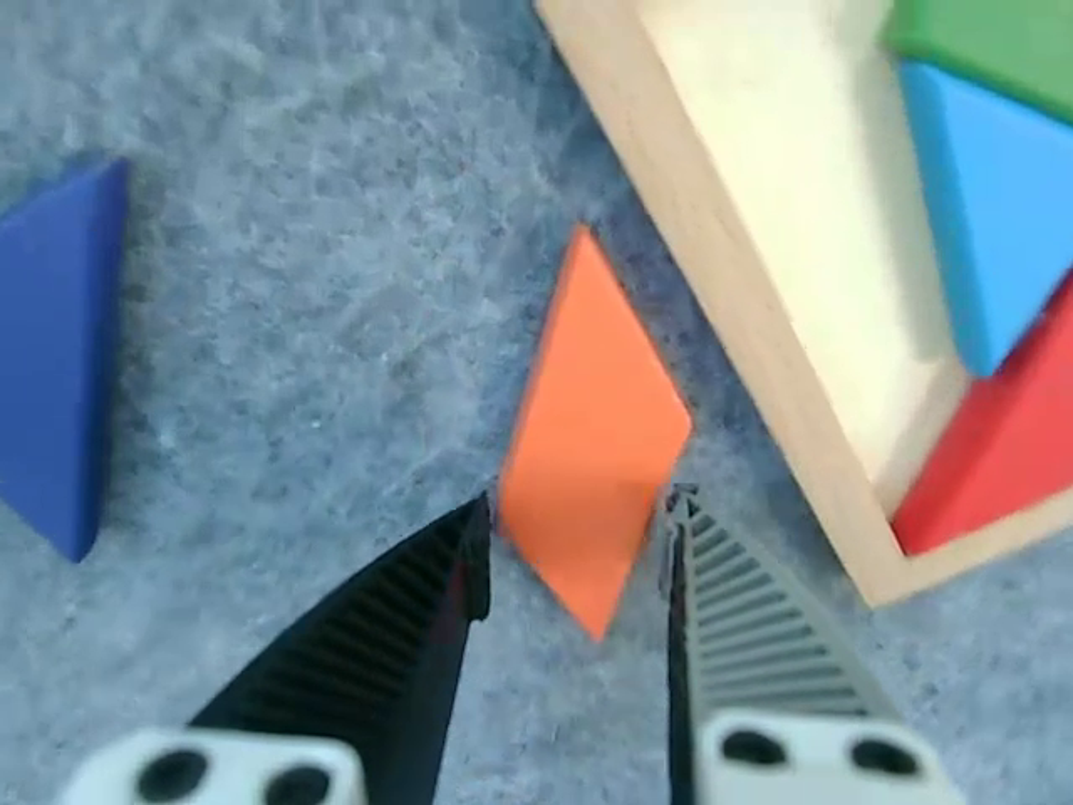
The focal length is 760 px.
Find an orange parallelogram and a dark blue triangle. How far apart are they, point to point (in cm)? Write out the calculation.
Orange parallelogram: pixel (596, 420), depth ≈ 11.7 cm
Dark blue triangle: pixel (67, 353), depth ≈ 10.3 cm
Difference across the image ≈ 7.4 cm
Depth difference = 11.7 - 10.3 = 1.4 cm
Total distance = sqrt(difference across the image^2 + depth difference^2) = sqrt(7.4^2 + 1.4^2) = 7.5 cm
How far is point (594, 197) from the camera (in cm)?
10.5
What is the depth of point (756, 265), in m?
0.11
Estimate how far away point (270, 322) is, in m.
0.11
